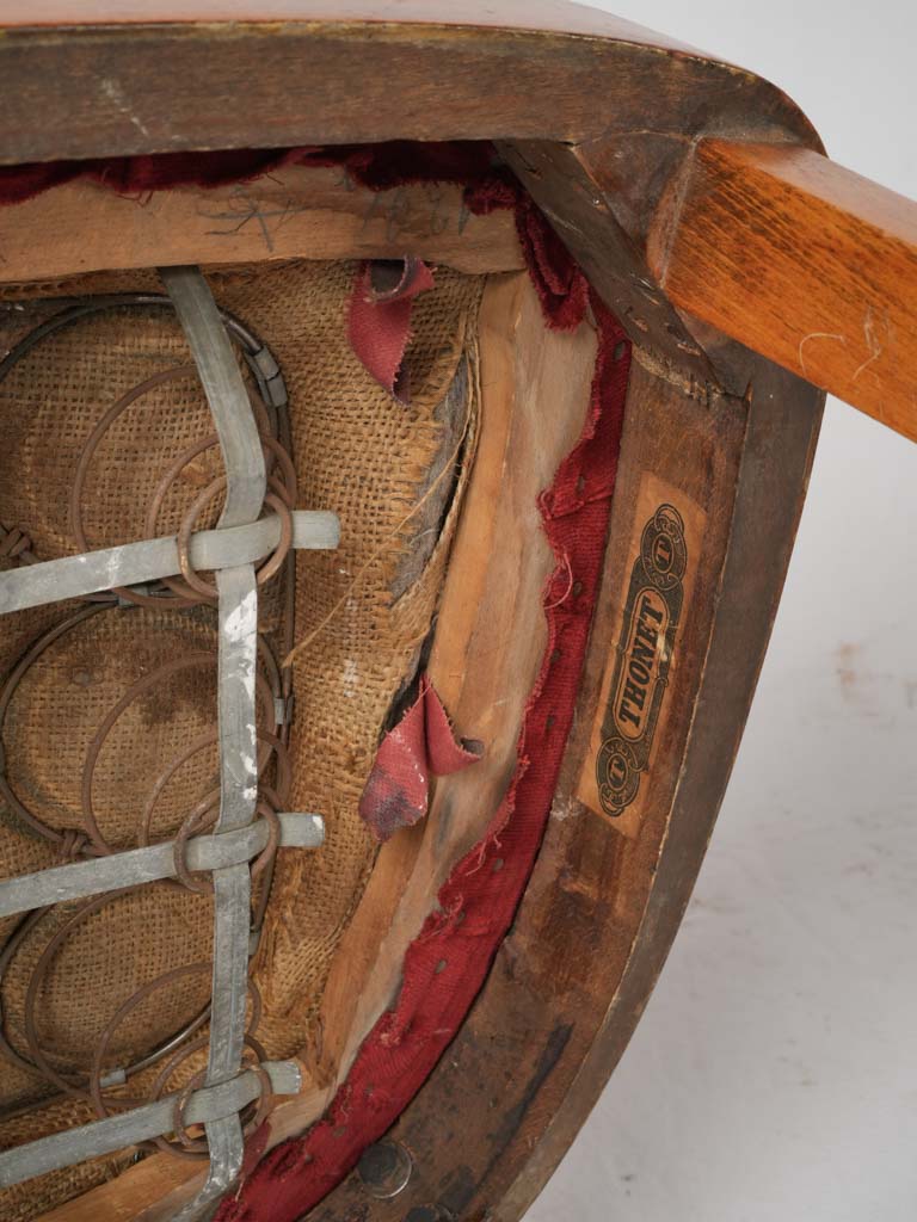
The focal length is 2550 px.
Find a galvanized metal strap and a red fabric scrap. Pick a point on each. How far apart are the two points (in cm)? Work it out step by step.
Galvanized metal strap: at (220, 393), depth ≈ 72.2 cm
Red fabric scrap: at (411, 765), depth ≈ 80.8 cm
Gap in the image plane ≈ 12.3 cm
Depth gap = 80.8 - 72.2 = 8.6 cm
Total distance = √(gap in the image plane² + depth gap²) = √(12.3² + 8.6²) = 15.0 cm
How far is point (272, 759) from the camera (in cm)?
82.9
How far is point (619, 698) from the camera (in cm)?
79.9
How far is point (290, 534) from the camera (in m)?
0.747
